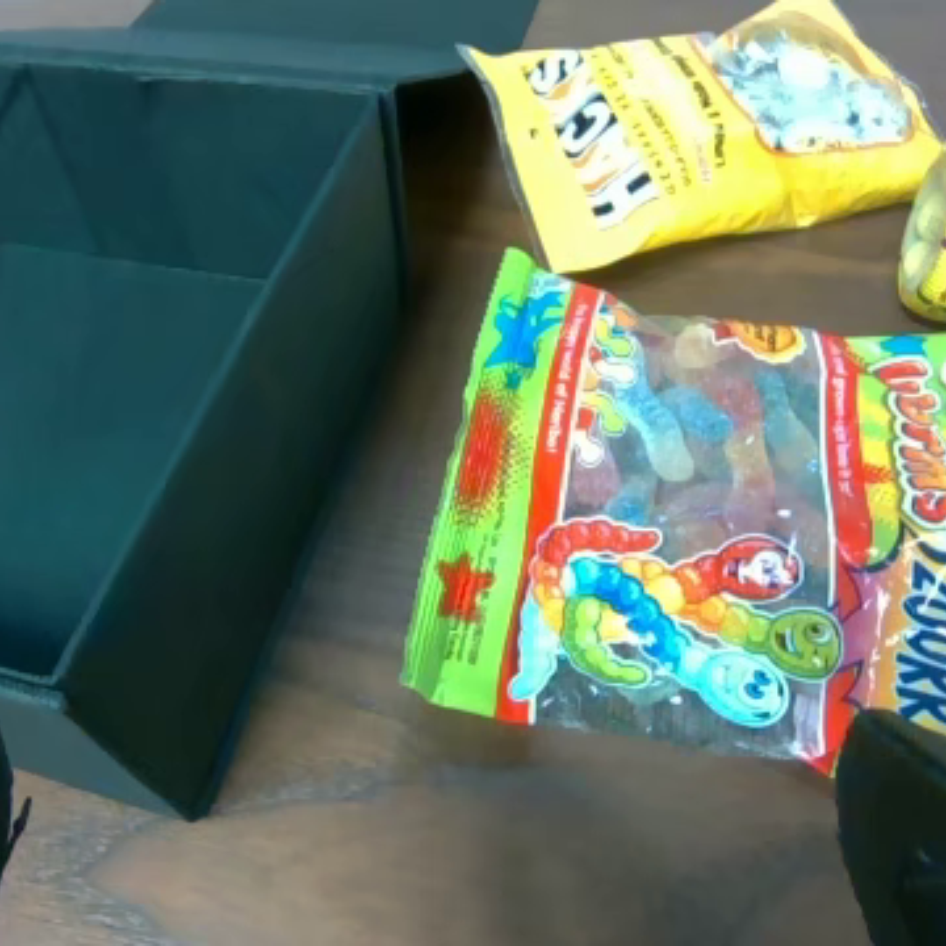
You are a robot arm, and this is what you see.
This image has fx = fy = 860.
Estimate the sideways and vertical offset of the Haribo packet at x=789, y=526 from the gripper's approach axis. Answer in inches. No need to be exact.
The alignment correction needed for the Haribo packet at x=789, y=526 in the end effector's frame is 4 inches to the right and 1 inch down.

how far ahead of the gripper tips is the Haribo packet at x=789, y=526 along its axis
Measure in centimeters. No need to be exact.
Looks like 11 centimeters.

